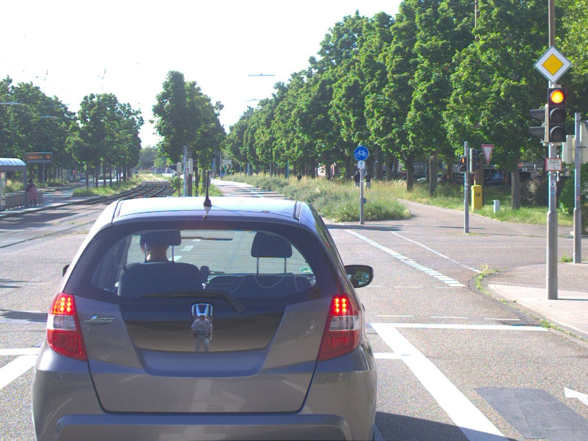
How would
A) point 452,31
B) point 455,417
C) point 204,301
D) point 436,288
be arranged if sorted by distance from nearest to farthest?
point 204,301 → point 455,417 → point 436,288 → point 452,31

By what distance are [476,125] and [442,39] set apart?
1328 cm

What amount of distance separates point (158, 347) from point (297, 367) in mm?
643

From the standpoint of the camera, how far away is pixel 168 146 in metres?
57.4

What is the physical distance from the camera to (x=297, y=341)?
574 cm

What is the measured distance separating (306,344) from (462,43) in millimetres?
61474

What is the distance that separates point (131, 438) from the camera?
5.68m

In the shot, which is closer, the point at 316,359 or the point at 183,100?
the point at 316,359

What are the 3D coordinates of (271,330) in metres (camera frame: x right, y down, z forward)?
(-0.11, 0.50, 5.77)

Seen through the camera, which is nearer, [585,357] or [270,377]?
[270,377]

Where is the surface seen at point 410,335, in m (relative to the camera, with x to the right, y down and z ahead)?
(1.32, 1.29, 14.27)

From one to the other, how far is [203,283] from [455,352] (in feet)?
19.3

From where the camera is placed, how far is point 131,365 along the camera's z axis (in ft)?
18.8

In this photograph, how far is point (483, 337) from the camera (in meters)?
14.3

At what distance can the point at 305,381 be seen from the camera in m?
5.70

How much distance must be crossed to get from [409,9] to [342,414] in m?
73.9

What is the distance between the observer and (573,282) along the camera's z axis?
22.4 meters

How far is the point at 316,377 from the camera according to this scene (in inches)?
226

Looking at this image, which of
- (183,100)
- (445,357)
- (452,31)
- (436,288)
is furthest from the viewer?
(452,31)

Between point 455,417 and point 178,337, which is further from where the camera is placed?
point 455,417

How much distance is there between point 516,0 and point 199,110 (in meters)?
14.6

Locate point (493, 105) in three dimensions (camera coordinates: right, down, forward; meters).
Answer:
(8.36, -4.80, 52.84)

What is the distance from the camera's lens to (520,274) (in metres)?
24.9
